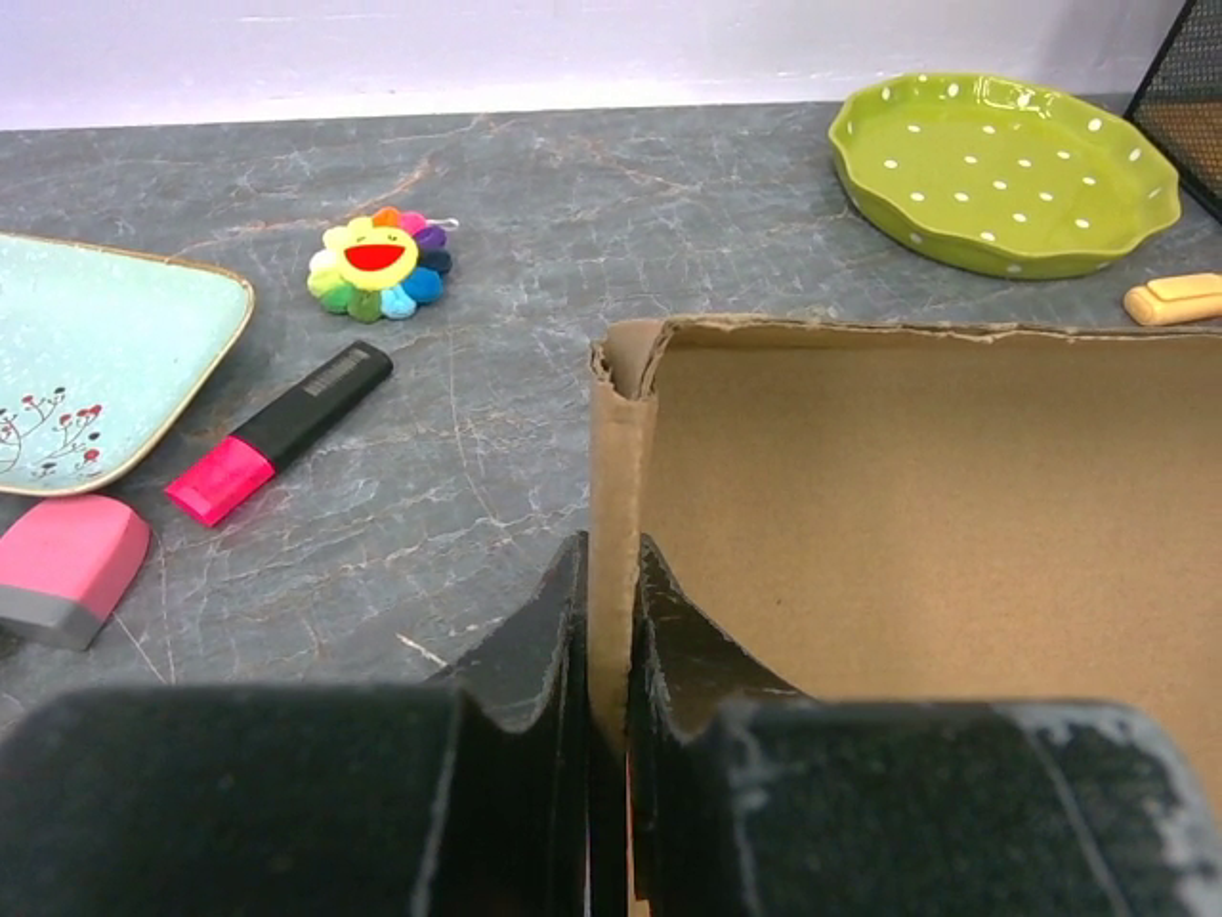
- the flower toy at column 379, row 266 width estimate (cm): 6.8
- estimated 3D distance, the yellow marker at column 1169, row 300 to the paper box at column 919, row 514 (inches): 11.7
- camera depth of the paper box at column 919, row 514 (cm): 17.0
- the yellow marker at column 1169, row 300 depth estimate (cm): 36.7
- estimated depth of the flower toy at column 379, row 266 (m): 0.368
